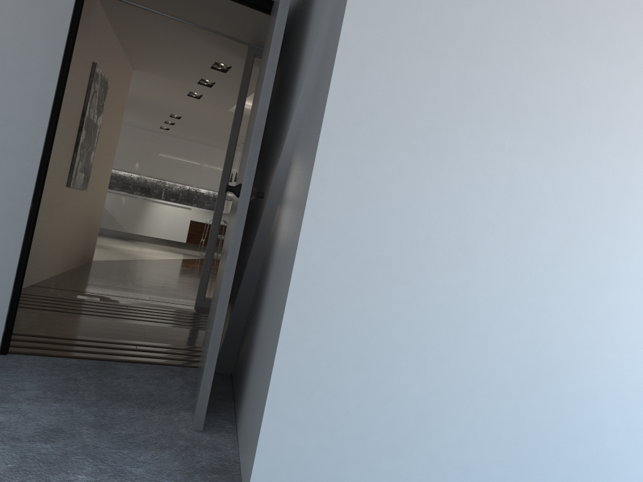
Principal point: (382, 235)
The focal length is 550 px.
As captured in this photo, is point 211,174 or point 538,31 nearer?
point 538,31

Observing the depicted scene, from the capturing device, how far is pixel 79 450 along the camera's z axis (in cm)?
181

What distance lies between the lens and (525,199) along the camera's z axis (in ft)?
6.26

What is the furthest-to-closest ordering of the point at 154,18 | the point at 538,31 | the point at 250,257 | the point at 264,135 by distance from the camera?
the point at 154,18 → the point at 264,135 → the point at 250,257 → the point at 538,31

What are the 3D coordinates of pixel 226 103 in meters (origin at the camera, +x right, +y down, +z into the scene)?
(-2.25, -1.91, 8.01)

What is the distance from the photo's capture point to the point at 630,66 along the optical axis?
2026 mm

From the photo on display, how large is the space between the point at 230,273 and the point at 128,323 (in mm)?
2075

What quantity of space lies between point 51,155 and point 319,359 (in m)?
3.76

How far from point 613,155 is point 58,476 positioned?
2089mm

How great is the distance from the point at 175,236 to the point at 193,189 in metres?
1.38

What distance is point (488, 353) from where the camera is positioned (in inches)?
74.2

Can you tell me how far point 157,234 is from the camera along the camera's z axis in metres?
12.5

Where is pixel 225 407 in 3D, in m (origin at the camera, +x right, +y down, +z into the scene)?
(-0.72, 0.78, 2.51)

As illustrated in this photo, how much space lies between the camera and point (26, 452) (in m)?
1.72

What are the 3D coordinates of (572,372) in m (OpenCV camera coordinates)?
(0.68, 0.49, 1.99)

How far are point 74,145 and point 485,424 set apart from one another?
4657 mm

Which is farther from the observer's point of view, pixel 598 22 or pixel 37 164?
pixel 37 164

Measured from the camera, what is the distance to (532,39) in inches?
74.6

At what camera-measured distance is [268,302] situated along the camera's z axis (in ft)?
6.89

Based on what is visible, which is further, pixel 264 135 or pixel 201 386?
pixel 264 135

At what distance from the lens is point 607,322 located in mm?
2032

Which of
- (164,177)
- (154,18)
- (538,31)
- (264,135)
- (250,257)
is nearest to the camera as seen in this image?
(538,31)

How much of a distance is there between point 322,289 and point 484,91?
85cm
